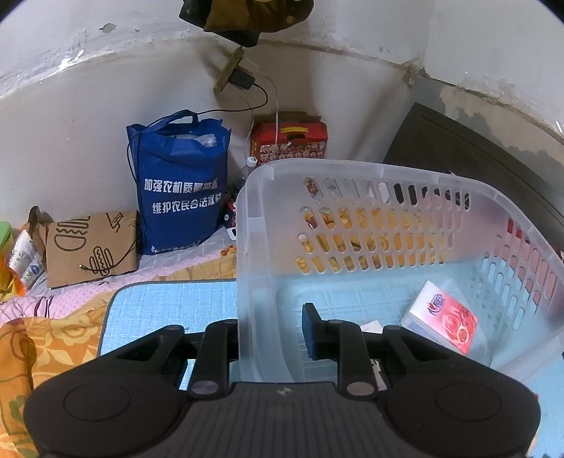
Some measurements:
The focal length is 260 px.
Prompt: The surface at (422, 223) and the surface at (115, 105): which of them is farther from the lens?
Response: The surface at (115, 105).

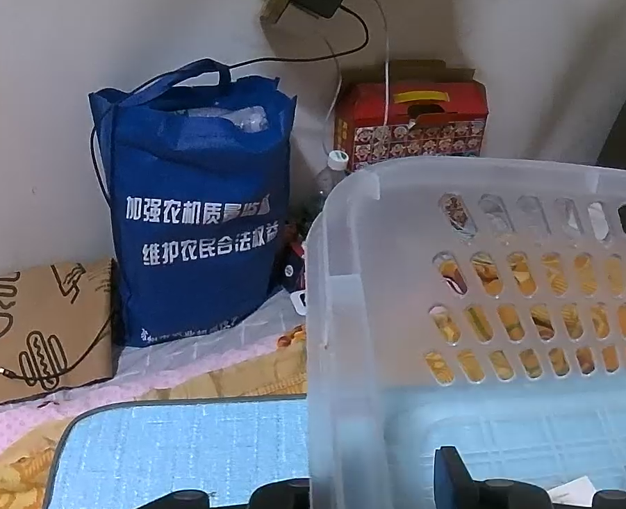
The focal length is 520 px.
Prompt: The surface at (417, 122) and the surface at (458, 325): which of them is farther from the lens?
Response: The surface at (417, 122).

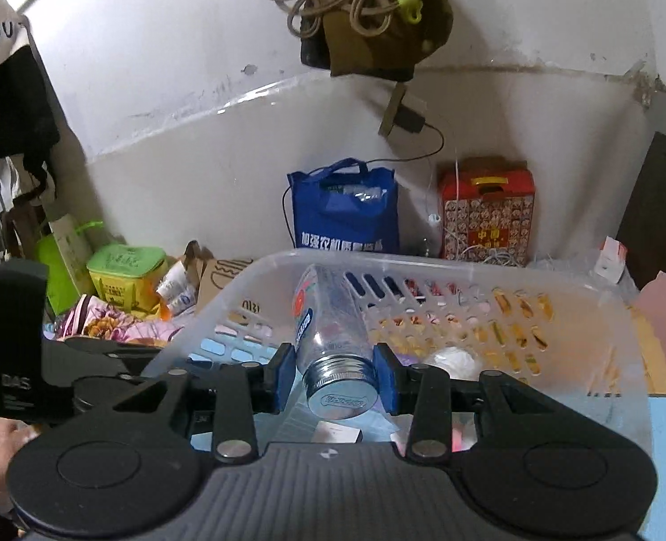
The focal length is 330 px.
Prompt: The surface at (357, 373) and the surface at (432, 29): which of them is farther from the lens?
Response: The surface at (432, 29).

